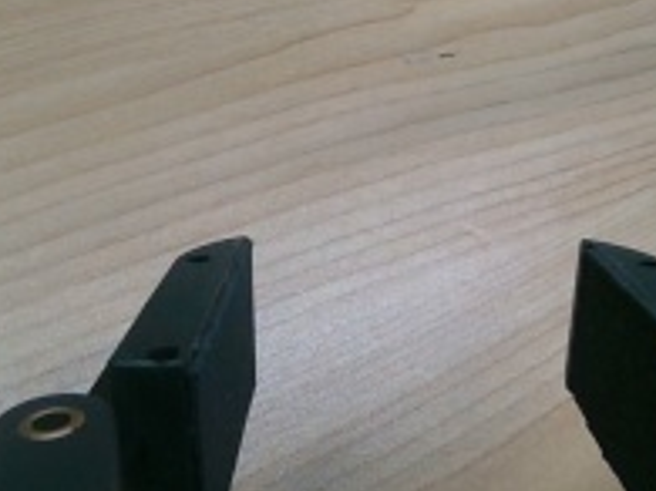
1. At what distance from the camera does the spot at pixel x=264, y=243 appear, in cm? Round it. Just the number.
16
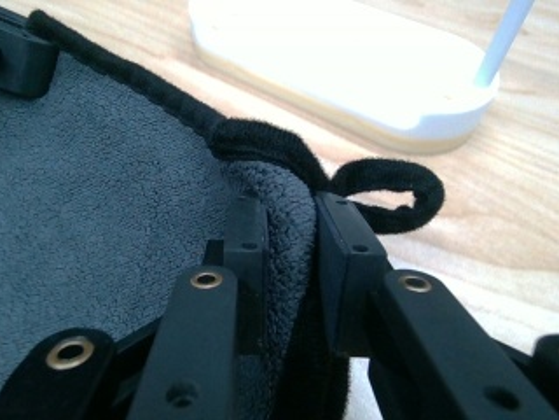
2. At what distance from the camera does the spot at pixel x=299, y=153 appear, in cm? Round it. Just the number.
11
